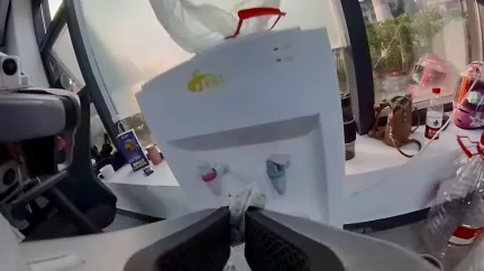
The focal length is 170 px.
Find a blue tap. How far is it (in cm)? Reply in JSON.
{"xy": [277, 170], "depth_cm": 21.9}
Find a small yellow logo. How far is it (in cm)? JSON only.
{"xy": [206, 82], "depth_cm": 20.6}
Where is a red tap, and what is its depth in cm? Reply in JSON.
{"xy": [209, 174], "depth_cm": 26.5}
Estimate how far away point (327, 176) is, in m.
0.220
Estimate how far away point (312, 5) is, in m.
0.594
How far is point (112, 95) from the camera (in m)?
1.163
